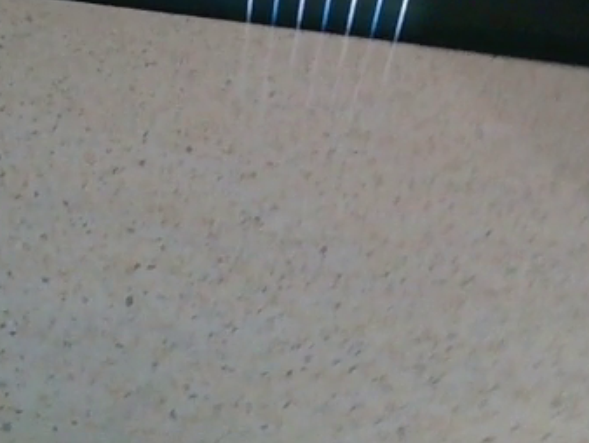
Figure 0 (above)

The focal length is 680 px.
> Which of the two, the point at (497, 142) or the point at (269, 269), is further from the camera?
It would be the point at (497, 142).
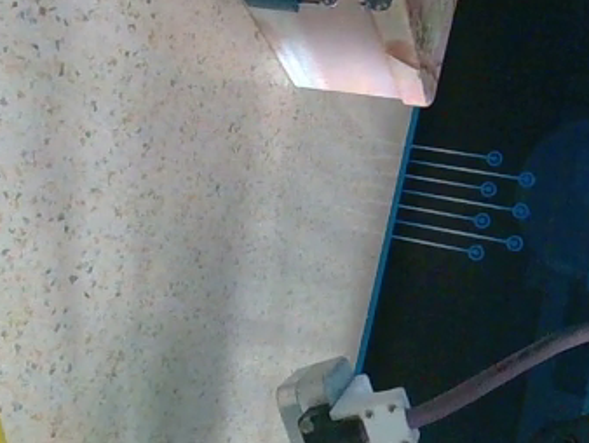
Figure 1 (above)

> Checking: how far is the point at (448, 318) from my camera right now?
Somewhere near 0.752 m.
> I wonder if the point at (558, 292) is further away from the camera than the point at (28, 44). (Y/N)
Y
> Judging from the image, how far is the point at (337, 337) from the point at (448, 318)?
About 0.188 m, straight-line.
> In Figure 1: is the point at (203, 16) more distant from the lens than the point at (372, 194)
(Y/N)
N
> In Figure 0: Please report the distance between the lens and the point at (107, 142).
Around 0.369 m.
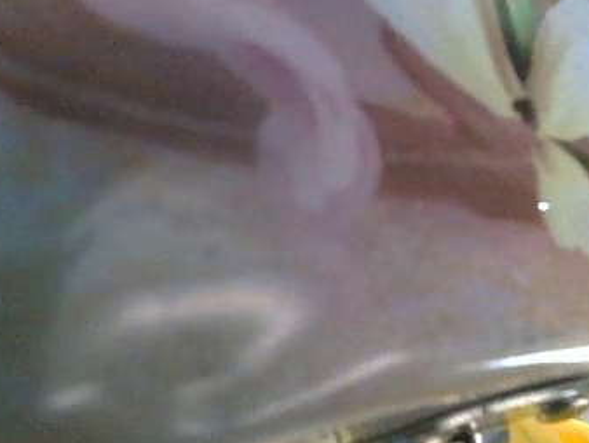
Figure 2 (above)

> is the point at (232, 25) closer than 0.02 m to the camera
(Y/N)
N
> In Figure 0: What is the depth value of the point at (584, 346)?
The depth is 0.317 m.
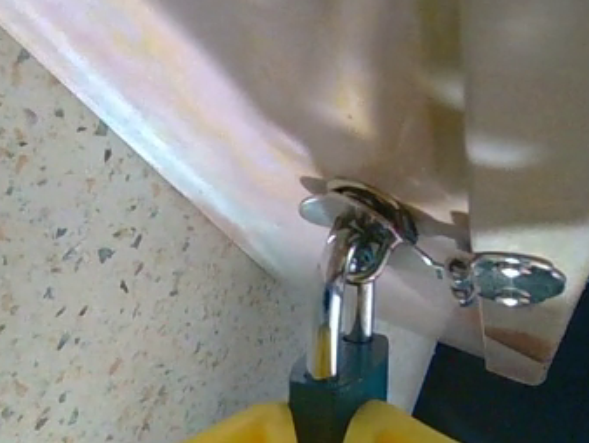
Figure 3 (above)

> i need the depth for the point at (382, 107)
Somewhere near 0.076 m.
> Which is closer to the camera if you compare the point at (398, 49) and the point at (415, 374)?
The point at (398, 49), by the look of it.
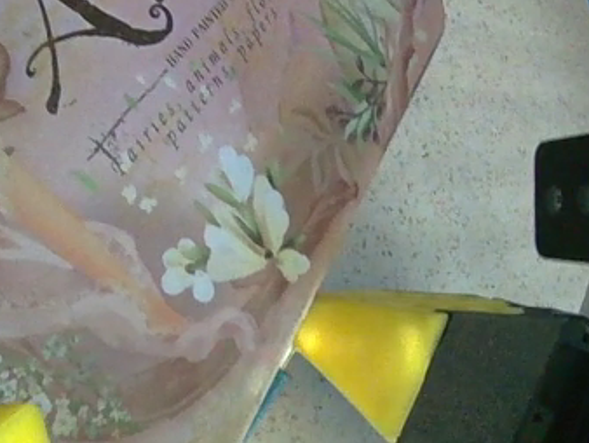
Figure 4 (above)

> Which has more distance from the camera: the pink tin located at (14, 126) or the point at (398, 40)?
The point at (398, 40) lies farther out.
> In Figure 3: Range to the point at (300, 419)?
Close to 0.088 m.
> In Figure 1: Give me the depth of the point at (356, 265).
It's 0.631 m away.
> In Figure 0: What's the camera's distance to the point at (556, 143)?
Roughly 0.427 m from the viewpoint.
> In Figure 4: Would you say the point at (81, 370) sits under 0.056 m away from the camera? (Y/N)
N
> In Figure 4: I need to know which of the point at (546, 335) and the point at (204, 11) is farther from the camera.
The farther one is the point at (546, 335).
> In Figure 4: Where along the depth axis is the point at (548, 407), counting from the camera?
0.186 m.
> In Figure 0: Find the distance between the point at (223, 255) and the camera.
About 0.325 m from the camera.
